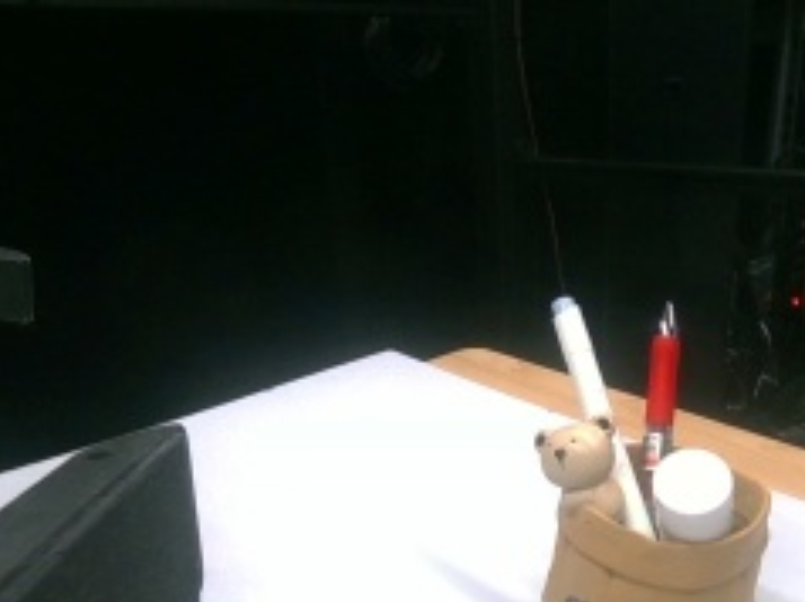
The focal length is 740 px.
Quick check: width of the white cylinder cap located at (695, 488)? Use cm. 2.4 centimetres
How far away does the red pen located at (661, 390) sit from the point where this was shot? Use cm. 30.4 centimetres
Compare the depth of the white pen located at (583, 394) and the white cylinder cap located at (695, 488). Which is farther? the white pen
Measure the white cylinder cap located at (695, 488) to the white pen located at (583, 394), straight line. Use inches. 3.1 inches
